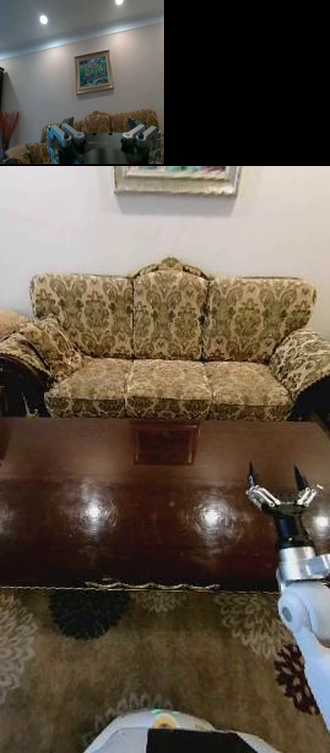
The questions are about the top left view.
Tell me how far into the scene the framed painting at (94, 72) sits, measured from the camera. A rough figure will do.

2.4 metres.

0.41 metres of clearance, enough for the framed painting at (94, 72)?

No.

